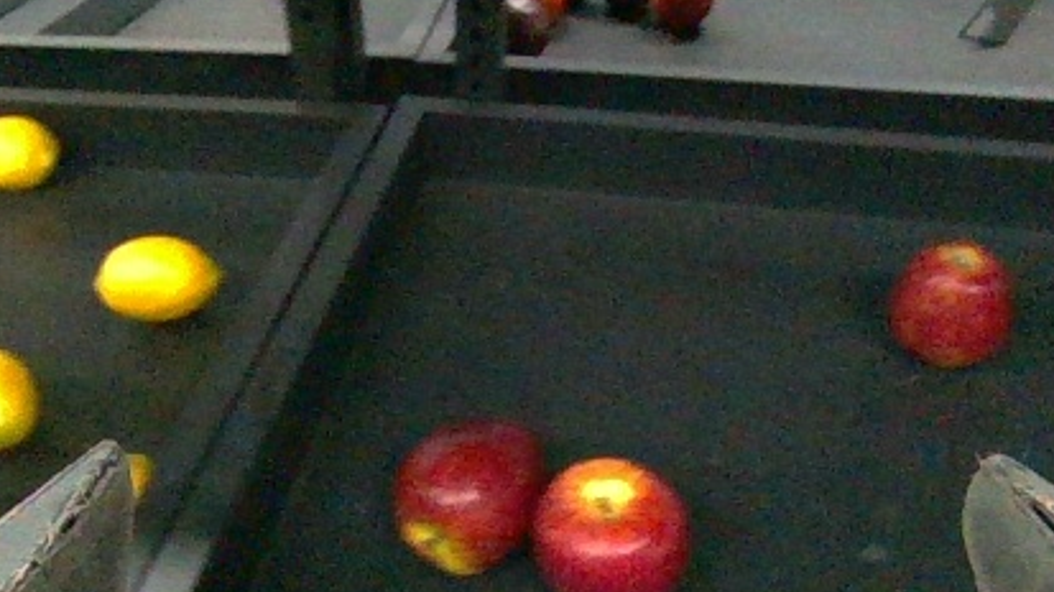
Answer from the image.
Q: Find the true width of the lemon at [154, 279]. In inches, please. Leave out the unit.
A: 2.6
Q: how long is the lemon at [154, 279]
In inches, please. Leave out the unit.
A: 3.7
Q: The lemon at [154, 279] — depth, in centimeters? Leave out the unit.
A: 76.8
